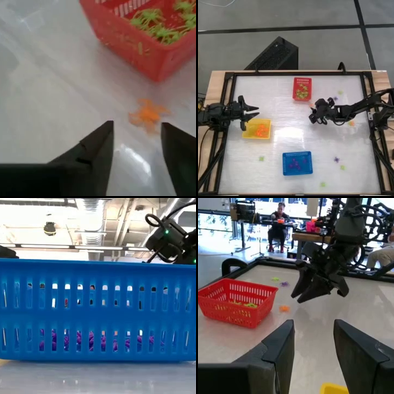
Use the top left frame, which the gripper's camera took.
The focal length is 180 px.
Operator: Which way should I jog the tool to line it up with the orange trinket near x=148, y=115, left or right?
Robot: right
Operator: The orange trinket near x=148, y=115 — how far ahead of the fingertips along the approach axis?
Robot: 4.1 cm
